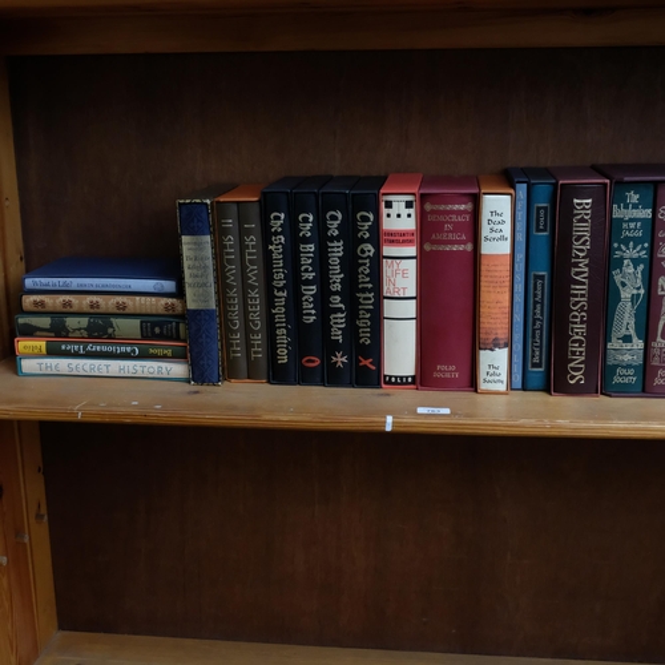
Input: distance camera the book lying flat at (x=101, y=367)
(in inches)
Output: 63.3
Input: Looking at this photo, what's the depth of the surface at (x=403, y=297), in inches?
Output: 60.0
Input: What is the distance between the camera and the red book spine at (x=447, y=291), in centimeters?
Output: 152.0
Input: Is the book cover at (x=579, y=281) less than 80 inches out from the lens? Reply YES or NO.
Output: YES.
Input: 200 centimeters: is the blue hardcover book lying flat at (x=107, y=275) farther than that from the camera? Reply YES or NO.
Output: NO.
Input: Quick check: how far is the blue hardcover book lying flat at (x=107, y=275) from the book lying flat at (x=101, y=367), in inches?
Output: 4.5
